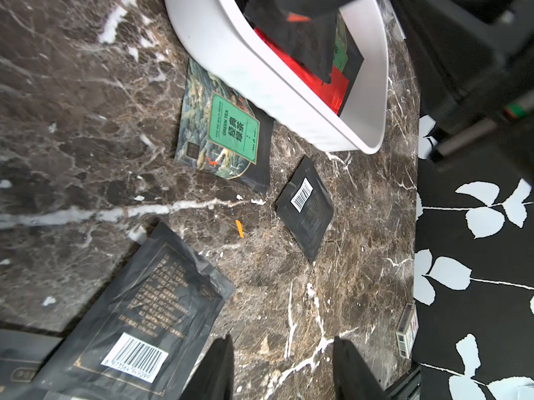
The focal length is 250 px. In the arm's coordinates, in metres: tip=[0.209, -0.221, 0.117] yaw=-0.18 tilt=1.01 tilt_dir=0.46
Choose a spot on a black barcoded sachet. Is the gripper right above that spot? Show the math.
Black barcoded sachet: at (138, 321)
Spot straight below the gripper: (162, 301)
Gap right in the picture ≈ -0.013 m
Gap up in the picture ≈ -0.007 m
Picture right, in the arm's axes = (cos(yaw), sin(yaw)) = (cos(-0.18), sin(-0.18)) = (0.984, -0.179)
Picture up, in the arm's axes = (-sin(yaw), cos(yaw)) = (0.179, 0.984)
Move = gap right × picture right + gap up × picture up = -0.013 × (0.984, -0.179) + (-0.007) × (0.179, 0.984) = (-0.014, -0.005) m
New position = tip + move = (0.209, -0.221) + (-0.014, -0.005) = (0.195, -0.226) m
Distance to move = √((-0.014)² + (-0.005)²) = 0.015 m
Lined up (within 0.02 m)? 0.015 < 0.02, so yes
